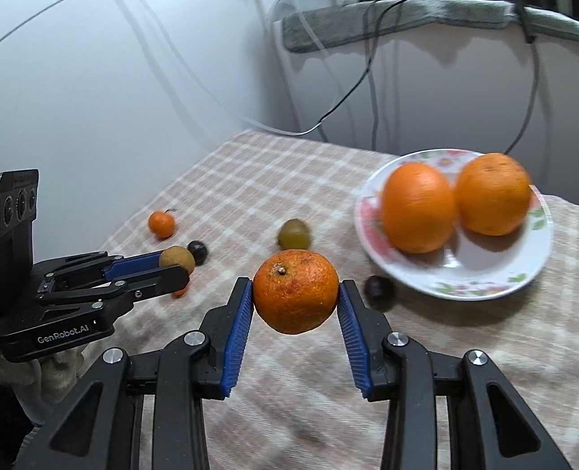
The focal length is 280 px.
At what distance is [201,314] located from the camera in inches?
9.33

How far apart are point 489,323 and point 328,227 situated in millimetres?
174

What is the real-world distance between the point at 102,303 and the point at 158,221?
216 millimetres

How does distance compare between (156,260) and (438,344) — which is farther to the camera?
(156,260)

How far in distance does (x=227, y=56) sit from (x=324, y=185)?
342 millimetres

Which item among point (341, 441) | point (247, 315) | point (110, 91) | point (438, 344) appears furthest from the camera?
point (110, 91)

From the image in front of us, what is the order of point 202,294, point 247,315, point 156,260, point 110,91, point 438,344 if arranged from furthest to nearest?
point 110,91, point 202,294, point 156,260, point 438,344, point 247,315

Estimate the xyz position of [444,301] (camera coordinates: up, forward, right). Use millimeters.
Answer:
(-52, 181, 116)

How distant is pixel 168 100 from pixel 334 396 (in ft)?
1.544

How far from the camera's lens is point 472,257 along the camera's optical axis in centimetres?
18.9

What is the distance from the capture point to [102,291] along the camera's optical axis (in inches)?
5.31

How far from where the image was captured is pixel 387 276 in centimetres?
21.4

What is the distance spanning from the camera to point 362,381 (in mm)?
72

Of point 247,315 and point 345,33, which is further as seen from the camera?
point 345,33

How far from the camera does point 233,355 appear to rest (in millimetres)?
81

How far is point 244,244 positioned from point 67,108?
13.29 inches

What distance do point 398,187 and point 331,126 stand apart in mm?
423

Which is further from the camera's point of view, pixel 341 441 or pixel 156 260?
pixel 156 260

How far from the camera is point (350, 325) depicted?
0.095 m

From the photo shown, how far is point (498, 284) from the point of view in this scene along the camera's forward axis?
0.481ft

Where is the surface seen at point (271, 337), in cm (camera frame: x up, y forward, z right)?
(-8.0, 20.4, -1.4)

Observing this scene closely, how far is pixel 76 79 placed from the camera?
10.43 inches

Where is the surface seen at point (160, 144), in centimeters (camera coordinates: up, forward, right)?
(15.0, 41.7, -22.0)
